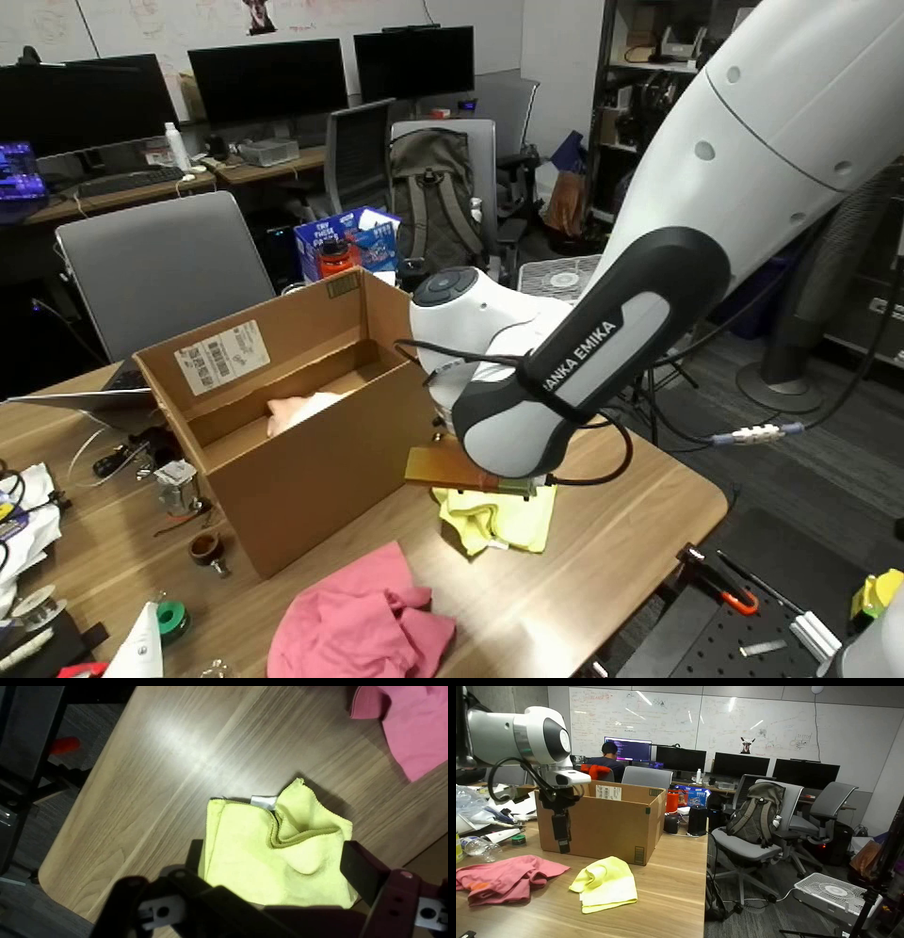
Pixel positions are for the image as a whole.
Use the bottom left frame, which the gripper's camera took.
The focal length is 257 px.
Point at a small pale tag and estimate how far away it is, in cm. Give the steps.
Position in the image: (263, 801)
Edges: (249, 802), (275, 803)
Size in the image = √((275 − 249)² + (803 − 802)²) = 26 px
Actual size ≈ 3.3 cm
Distance from the camera = focal length × actual size / size in the image = 257 × 3.3 / 26 = 32.6 cm
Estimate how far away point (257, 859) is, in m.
0.362
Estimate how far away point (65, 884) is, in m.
0.437
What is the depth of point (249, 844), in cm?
35.4
